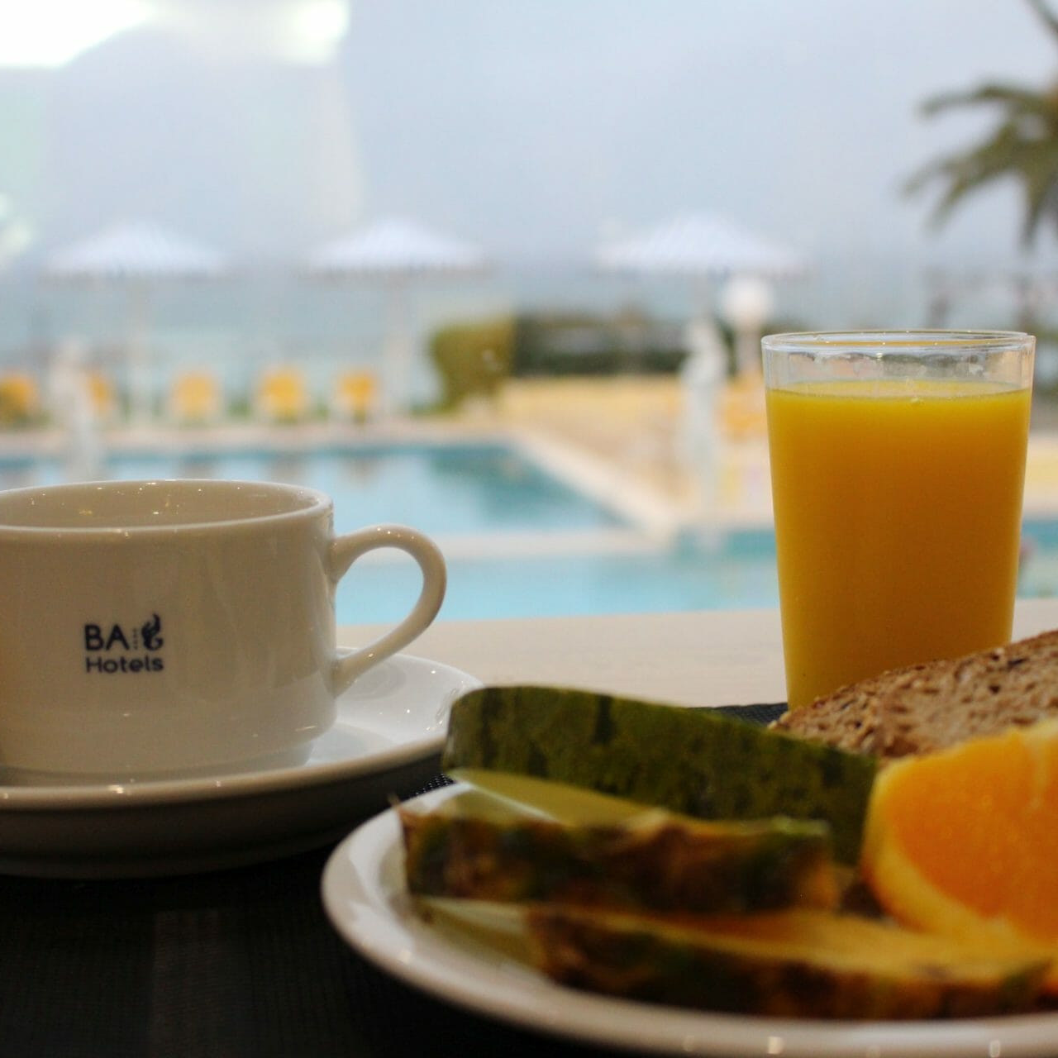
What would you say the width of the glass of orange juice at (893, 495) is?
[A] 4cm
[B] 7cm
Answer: [B]
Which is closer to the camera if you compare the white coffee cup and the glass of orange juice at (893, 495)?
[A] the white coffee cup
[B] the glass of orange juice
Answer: [A]
